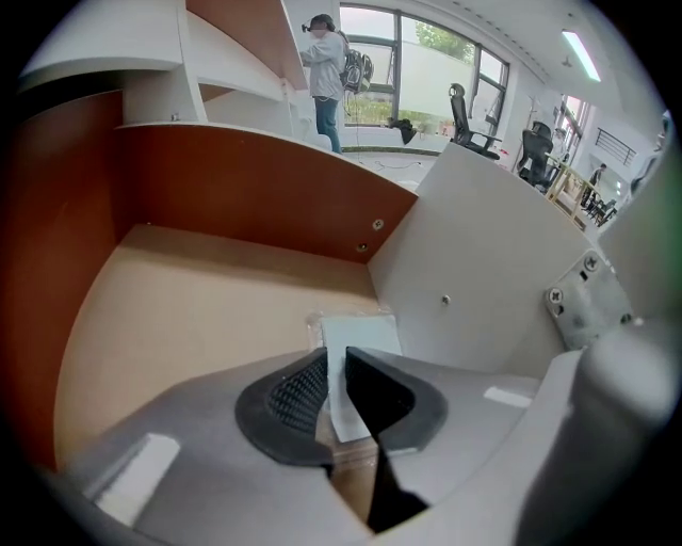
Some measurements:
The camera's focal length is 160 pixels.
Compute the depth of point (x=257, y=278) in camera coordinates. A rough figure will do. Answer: 134 mm
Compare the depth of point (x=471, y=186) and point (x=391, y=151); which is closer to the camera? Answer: point (x=471, y=186)
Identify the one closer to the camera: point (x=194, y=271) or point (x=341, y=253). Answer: point (x=194, y=271)
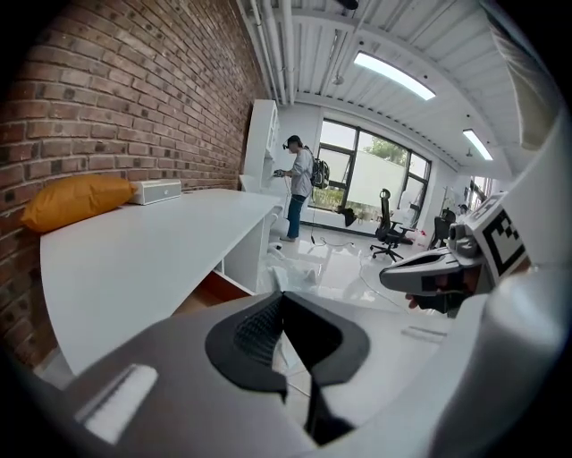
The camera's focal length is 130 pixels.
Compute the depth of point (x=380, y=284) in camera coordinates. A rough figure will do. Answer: 1349 mm
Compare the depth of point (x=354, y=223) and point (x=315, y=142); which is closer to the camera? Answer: point (x=315, y=142)
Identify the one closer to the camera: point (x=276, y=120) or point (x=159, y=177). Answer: point (x=159, y=177)
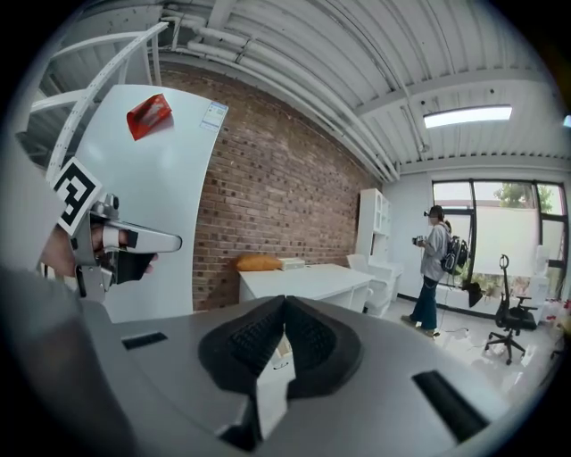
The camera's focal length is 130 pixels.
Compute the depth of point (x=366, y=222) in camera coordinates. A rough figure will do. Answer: 1861 mm
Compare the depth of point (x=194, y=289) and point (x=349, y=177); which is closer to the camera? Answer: point (x=194, y=289)
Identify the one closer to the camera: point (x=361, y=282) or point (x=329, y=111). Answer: point (x=361, y=282)
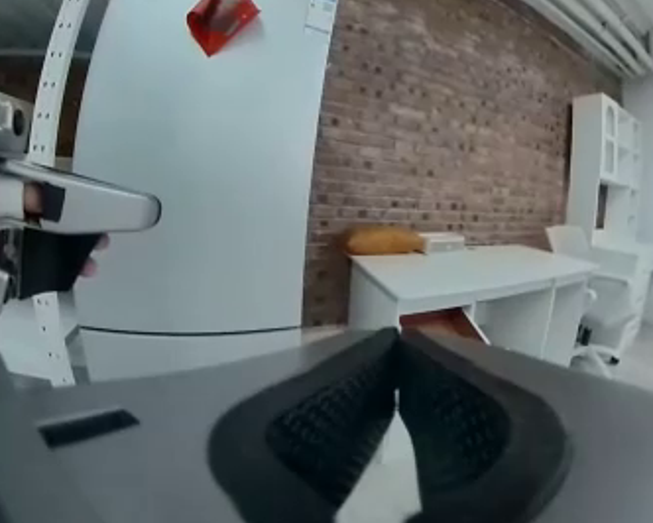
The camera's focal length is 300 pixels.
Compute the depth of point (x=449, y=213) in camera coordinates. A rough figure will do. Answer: 1509 mm
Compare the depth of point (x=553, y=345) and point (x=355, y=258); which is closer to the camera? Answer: point (x=355, y=258)
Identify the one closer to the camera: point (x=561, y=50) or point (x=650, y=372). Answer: point (x=650, y=372)
